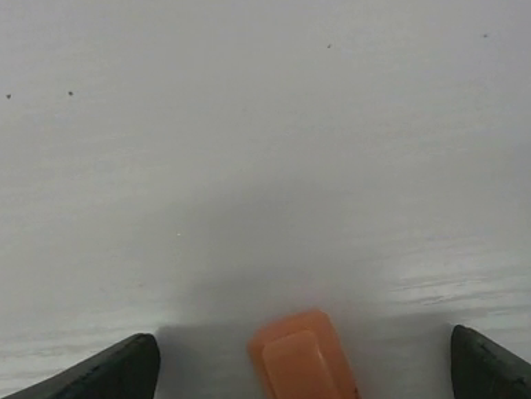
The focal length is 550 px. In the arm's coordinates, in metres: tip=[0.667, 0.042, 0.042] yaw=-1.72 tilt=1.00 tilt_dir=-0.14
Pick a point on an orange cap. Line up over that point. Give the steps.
Orange cap: at (299, 358)
Spot straight below the gripper: (302, 342)
Offset right in the picture ≈ 0.001 m
Offset up in the picture ≈ -0.004 m
Picture right, in the arm's axes = (cos(yaw), sin(yaw)) = (cos(-1.72), sin(-1.72)) = (-0.149, -0.989)
Picture up, in the arm's axes = (-sin(yaw), cos(yaw)) = (0.989, -0.149)
Move = offset right × picture right + offset up × picture up = 0.001 × (-0.149, -0.989) + (-0.004) × (0.989, -0.149) = (-0.004, 0.000) m
New position = tip + move = (0.667, 0.042) + (-0.004, 0.000) = (0.663, 0.042) m
Distance to move = √((-0.004)² + 0.000²) = 0.004 m
Already lined up (within 0.02 m)? 0.004 < 0.02, so yes
